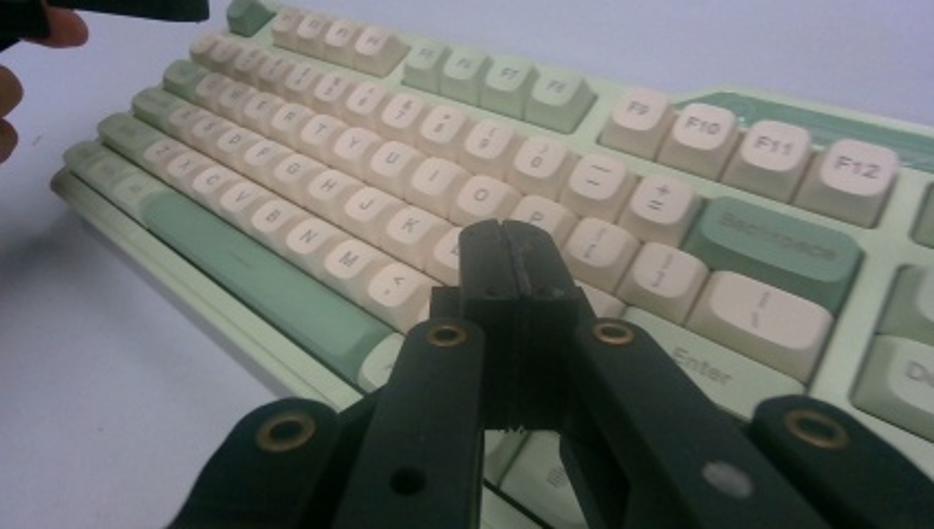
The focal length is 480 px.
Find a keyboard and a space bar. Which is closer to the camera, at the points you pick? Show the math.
Keyboard: pixel (287, 179), depth ~ 16.9 cm
Space bar: pixel (324, 325), depth ~ 13.6 cm
Depths: 13.6 < 16.9
Closer to the camera: space bar
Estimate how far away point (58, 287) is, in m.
0.206
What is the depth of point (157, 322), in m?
0.185
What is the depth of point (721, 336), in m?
0.112
